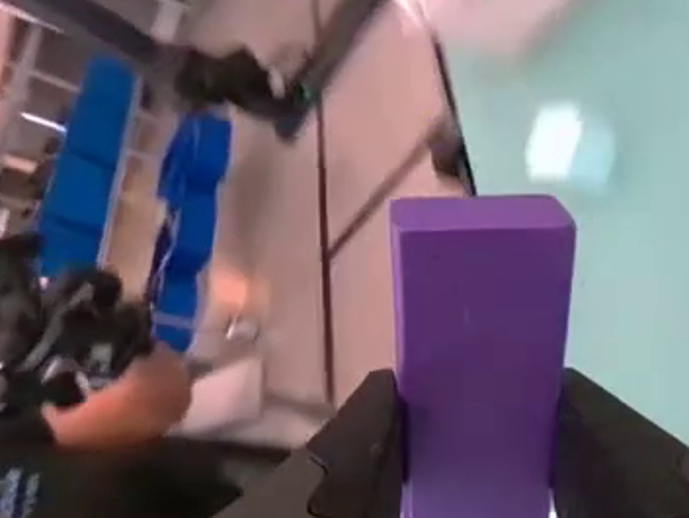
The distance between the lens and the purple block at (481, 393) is 0.09 metres.
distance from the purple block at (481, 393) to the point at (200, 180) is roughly 3.85 metres
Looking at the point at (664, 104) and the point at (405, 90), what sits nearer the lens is the point at (664, 104).
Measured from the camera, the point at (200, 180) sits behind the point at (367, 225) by 1.34 metres.
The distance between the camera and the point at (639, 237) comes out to 0.29 metres.
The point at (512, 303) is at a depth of 0.08 metres.
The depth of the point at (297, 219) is 3.19 metres.
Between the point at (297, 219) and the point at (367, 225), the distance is 0.79 metres.
